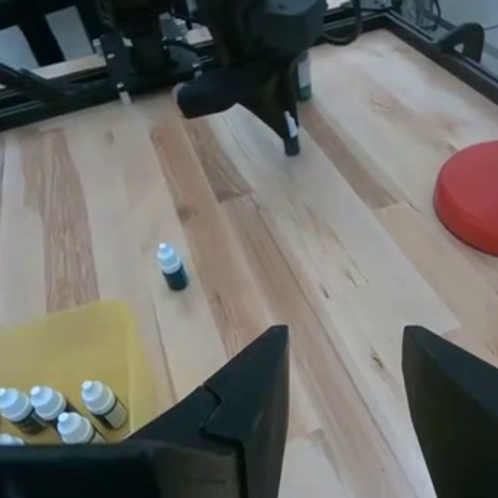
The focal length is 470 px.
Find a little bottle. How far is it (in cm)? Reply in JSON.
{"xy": [103, 403], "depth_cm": 31.1}
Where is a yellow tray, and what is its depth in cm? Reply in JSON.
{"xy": [74, 347], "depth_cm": 35.0}
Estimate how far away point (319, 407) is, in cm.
32.7
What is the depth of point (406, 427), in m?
0.312
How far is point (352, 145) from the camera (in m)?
0.539
